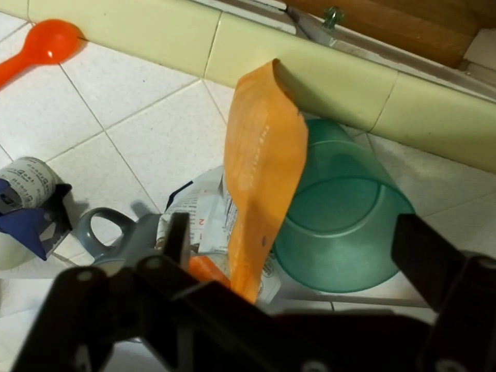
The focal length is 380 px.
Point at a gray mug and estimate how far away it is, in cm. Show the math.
Position in the image: (114, 256)
Edge pixels: (76, 237), (153, 247)
Size in pixels = √((153 - 76)² + (247 - 237)²) = 78 px
Real size ≈ 6.5 cm
Depth = focal length · real size / size in pixels = 380 · 6.5 / 78 = 31.7 cm
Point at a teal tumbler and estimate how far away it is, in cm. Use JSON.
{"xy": [334, 239], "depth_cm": 29.1}
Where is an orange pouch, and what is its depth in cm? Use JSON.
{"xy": [268, 130], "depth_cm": 19.1}
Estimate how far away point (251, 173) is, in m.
0.199
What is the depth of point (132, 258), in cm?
31.1
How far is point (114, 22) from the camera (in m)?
0.312
